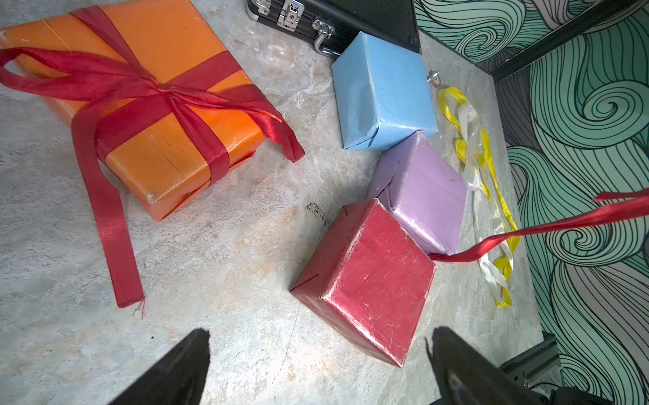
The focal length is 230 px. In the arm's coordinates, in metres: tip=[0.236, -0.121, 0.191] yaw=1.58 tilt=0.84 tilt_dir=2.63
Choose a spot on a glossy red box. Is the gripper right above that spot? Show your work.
Glossy red box: pixel (365, 280)
Going straight down, the gripper lands at: (240, 291)
Gap right in the image ≈ 0.117 m
Gap up in the image ≈ 0.010 m
Image right, in the arm's axes = (cos(yaw), sin(yaw)) = (cos(1.58), sin(1.58)) = (-0.009, 1.000)
Image up, in the arm's axes = (-sin(yaw), cos(yaw)) = (-1.000, -0.009)
Move = gap right × image right + gap up × image up = 0.117 × (-0.009, 1.000) + 0.010 × (-1.000, -0.009) = (-0.011, 0.117) m
Goal = tip + move = (0.236, -0.121) + (-0.011, 0.117) = (0.225, -0.004) m
Distance to move = √((-0.011)² + 0.117²) = 0.118 m
Lined up (within 0.02 m)? 0.118 ≥ 0.02, so no
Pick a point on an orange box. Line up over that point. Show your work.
Orange box: pixel (168, 31)
Going straight down, the gripper lands at: (240, 291)
Gap right in the image ≈ -0.088 m
Gap up in the image ≈ 0.207 m
Image right, in the arm's axes = (cos(yaw), sin(yaw)) = (cos(1.58), sin(1.58)) = (-0.009, 1.000)
Image up, in the arm's axes = (-sin(yaw), cos(yaw)) = (-1.000, -0.009)
Move = gap right × image right + gap up × image up = -0.088 × (-0.009, 1.000) + 0.207 × (-1.000, -0.009) = (-0.206, -0.090) m
Goal = tip + move = (0.236, -0.121) + (-0.206, -0.090) = (0.030, -0.211) m
Distance to move = √((-0.206)² + (-0.090)²) = 0.225 m
Lined up already (within 0.02 m)? 0.225 ≥ 0.02, so no
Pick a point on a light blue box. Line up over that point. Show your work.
Light blue box: pixel (382, 91)
Going straight down, the gripper lands at: (240, 291)
Gap right in the image ≈ 0.154 m
Gap up in the image ≈ 0.241 m
Image right, in the arm's axes = (cos(yaw), sin(yaw)) = (cos(1.58), sin(1.58)) = (-0.009, 1.000)
Image up, in the arm's axes = (-sin(yaw), cos(yaw)) = (-1.000, -0.009)
Move = gap right × image right + gap up × image up = 0.154 × (-0.009, 1.000) + 0.241 × (-1.000, -0.009) = (-0.242, 0.152) m
Goal = tip + move = (0.236, -0.121) + (-0.242, 0.152) = (-0.006, 0.031) m
Distance to move = √((-0.242)² + 0.152²) = 0.286 m
Lined up already (within 0.02 m)? 0.286 ≥ 0.02, so no
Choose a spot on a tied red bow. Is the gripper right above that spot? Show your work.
Tied red bow: pixel (164, 91)
Going straight down, the gripper lands at: (240, 291)
Gap right in the image ≈ -0.083 m
Gap up in the image ≈ 0.150 m
Image right, in the arm's axes = (cos(yaw), sin(yaw)) = (cos(1.58), sin(1.58)) = (-0.009, 1.000)
Image up, in the arm's axes = (-sin(yaw), cos(yaw)) = (-1.000, -0.009)
Move = gap right × image right + gap up × image up = -0.083 × (-0.009, 1.000) + 0.150 × (-1.000, -0.009) = (-0.149, -0.084) m
Goal = tip + move = (0.236, -0.121) + (-0.149, -0.084) = (0.087, -0.205) m
Distance to move = √((-0.149)² + (-0.084)²) = 0.171 m
Lined up (within 0.02 m)? 0.171 ≥ 0.02, so no
